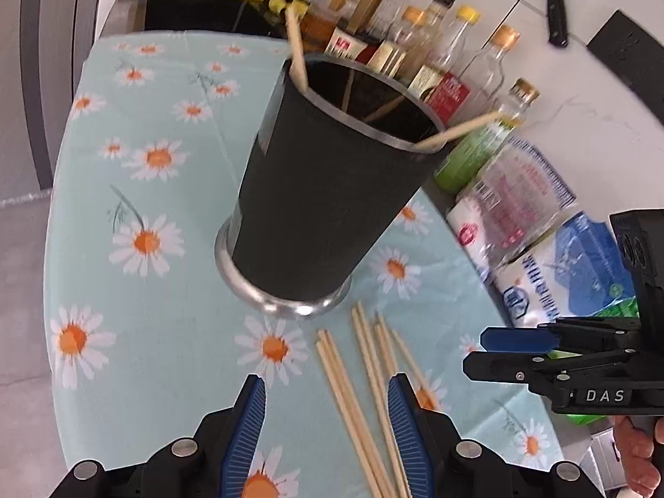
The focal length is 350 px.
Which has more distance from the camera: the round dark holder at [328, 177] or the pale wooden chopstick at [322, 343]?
The pale wooden chopstick is more distant.
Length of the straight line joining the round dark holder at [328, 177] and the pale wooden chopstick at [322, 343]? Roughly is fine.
Just about 14 centimetres.
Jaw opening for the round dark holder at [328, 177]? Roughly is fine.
About 9 centimetres.
